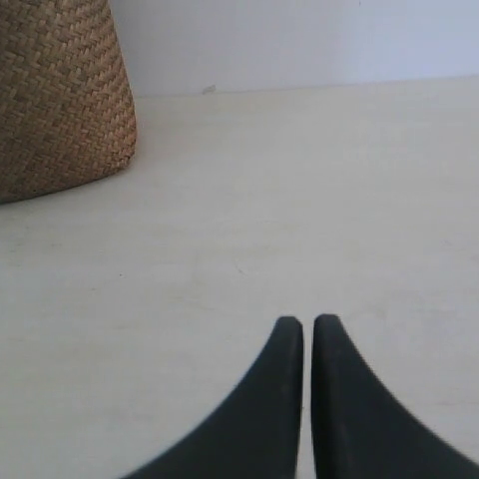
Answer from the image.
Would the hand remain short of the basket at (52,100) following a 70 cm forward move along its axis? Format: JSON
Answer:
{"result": false}
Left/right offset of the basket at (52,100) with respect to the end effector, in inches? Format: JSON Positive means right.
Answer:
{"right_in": -9}
